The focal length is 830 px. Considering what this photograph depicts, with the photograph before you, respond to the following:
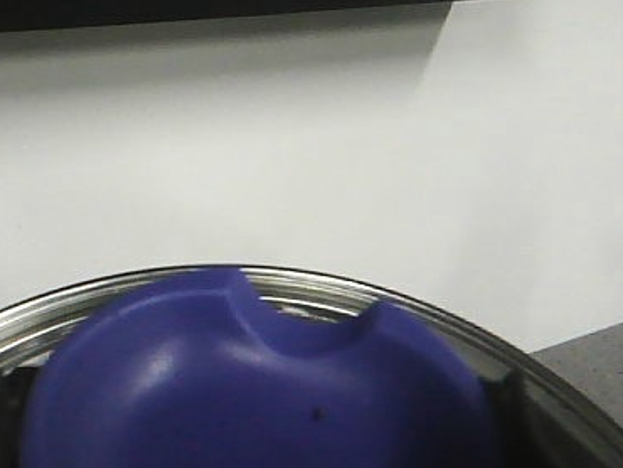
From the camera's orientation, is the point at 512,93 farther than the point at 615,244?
No

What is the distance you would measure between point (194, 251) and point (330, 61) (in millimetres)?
134

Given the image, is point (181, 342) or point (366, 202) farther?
point (366, 202)

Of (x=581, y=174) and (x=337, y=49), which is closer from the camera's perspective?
(x=337, y=49)

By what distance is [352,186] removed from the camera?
0.515m

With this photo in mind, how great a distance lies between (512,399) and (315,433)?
27mm

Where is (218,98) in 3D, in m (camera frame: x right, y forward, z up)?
(-0.050, 0.441, 0.073)

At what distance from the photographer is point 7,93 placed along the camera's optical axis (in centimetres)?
38.0

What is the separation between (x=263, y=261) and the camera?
19.74 inches

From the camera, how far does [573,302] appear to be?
68.6 centimetres

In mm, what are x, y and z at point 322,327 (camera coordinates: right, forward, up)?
(2, 127, -14)

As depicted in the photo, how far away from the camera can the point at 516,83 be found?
55.2 cm

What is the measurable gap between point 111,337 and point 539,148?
514 millimetres

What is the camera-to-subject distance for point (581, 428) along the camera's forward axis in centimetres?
17.7

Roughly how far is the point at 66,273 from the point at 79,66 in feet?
0.362

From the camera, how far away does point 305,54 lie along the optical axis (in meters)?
0.459

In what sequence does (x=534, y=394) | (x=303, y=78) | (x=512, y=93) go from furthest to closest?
(x=512, y=93), (x=303, y=78), (x=534, y=394)

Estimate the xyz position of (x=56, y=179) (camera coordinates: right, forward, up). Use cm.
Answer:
(-12.8, 40.9, 2.7)

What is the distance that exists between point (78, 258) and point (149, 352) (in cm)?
32.9

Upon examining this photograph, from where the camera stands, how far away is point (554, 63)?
56.3cm

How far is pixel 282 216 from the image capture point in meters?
0.494

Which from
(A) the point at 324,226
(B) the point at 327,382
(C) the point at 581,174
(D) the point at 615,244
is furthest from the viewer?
(D) the point at 615,244

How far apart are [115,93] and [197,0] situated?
0.087m
